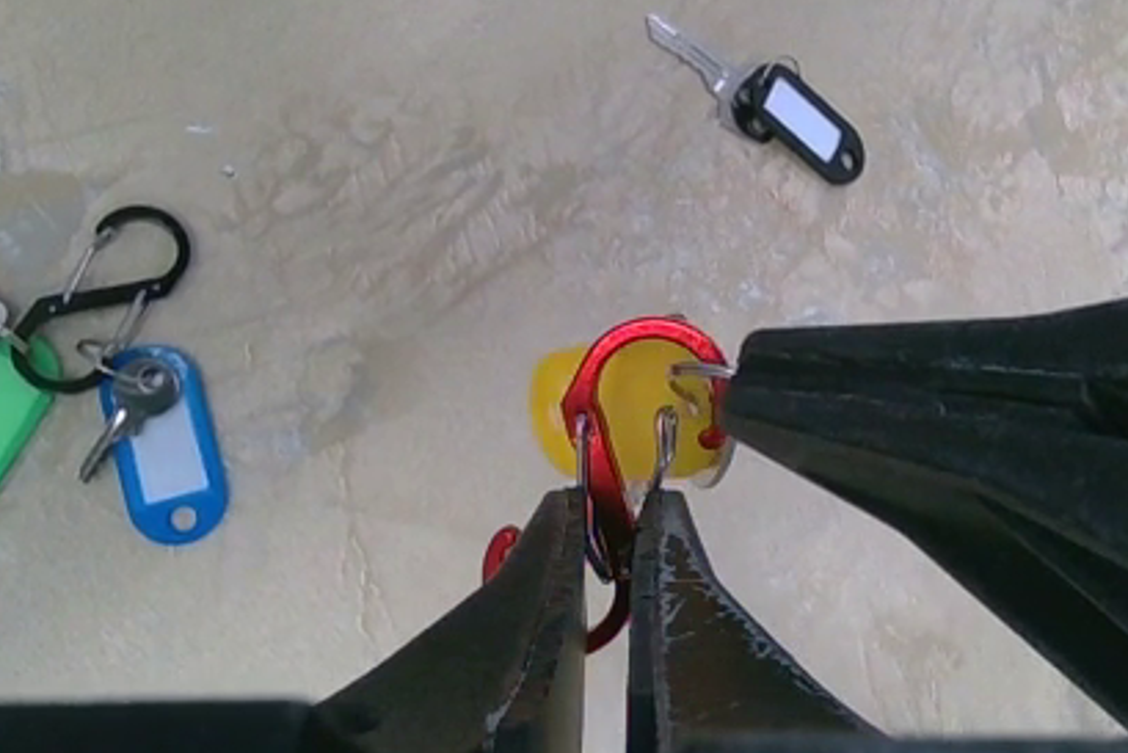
Reading the picture downward from its upper edge, which comes last, the black-tagged key at [779, 106] or the blue-tagged key at [172, 462]?
the blue-tagged key

If I exchange the positions of the black clip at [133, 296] and the black-tagged key at [779, 106], which way does the black-tagged key at [779, 106] travel in this photo, right or left?
left

A time-of-flight sensor at the camera times light round trips. Which gives the shorter round trip: the yellow-tagged key at [638, 379] or the black-tagged key at [779, 106]?
the yellow-tagged key

Spin the picture a full turn in its own plane. Which side of the black clip is the yellow-tagged key at [638, 379] on then, left or right?
right

In a depth map where nearer surfaces are rendered brighter, which of the black-tagged key at [779, 106] or the yellow-tagged key at [638, 379] would appear darker?
the black-tagged key

Where should a robot be, left or right of the blue-tagged key at [172, 462], to push it away from the side edge of the picture it's nearest?
left

